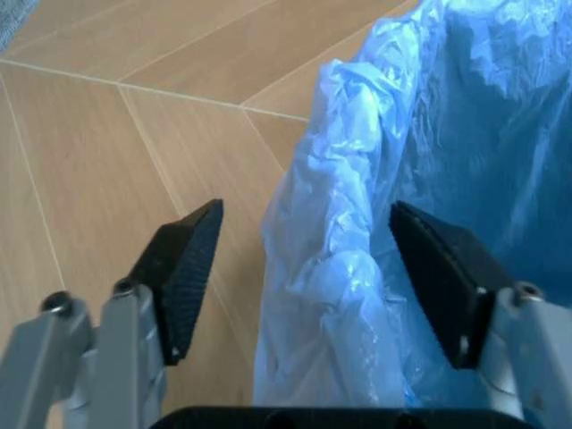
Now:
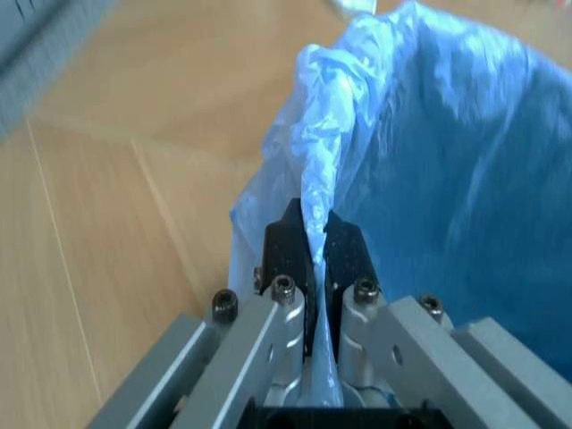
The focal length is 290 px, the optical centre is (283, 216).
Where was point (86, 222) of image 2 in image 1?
[84, 229]
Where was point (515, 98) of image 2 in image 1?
out of view
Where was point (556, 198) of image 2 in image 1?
out of view
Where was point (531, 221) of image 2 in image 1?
out of view
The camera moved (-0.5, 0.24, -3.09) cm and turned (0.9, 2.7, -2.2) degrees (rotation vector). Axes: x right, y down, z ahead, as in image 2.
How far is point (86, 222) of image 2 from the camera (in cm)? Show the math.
Same point in image 1: (84, 229)
Lens distortion: small
With the camera's turn undone = (84, 229) rotated by (-0.9, -2.7, 2.2) degrees = (63, 226)
Parallax in x = 63 - 86 = -23 px
Pixels from centre = 63 - 283 = -220 px
Depth = (focal length * move right - pixels from centre * move ahead) / parallax = (290 * (-0.5) - (-220) * (-3.09)) / (-23) = (-145 - 679.8) / (-23) = -824.8 / (-23) = 35.9 cm
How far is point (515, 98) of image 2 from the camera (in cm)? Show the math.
Same point in image 1: out of view, so can't triangulate
Depth by eye ≈ 15.8 cm
